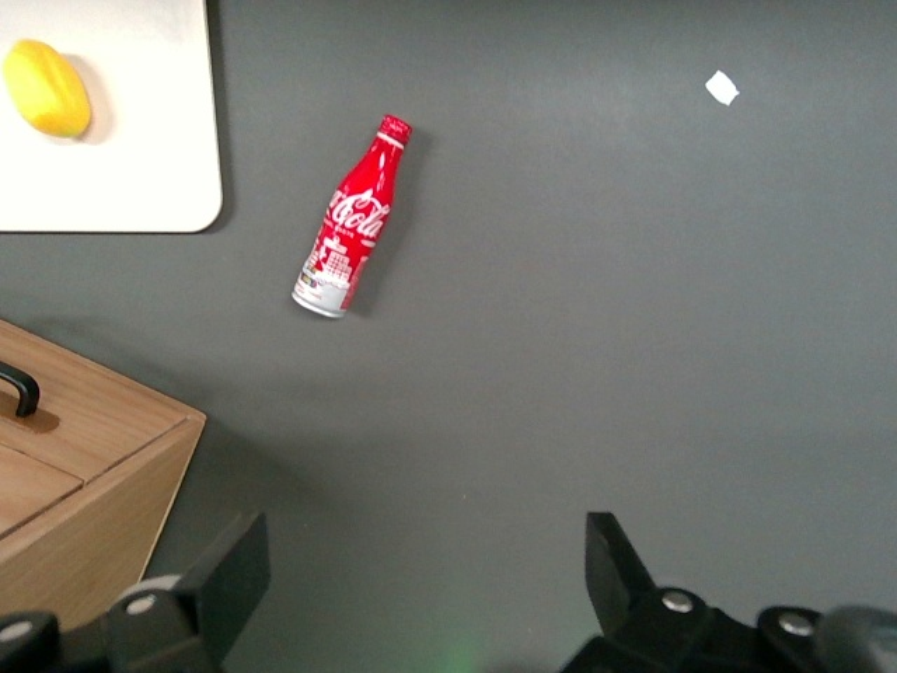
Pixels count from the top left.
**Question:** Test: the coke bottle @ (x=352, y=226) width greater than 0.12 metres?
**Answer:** No.

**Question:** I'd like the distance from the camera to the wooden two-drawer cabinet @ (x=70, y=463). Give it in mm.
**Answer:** 412 millimetres.

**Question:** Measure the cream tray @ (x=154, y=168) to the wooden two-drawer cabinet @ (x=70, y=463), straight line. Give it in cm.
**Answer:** 28.1 centimetres.

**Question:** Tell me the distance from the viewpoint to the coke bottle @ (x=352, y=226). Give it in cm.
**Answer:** 47.8 centimetres.

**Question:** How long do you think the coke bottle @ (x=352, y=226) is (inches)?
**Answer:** 7.4 inches.

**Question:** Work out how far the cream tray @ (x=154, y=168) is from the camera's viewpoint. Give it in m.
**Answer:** 0.518 metres.

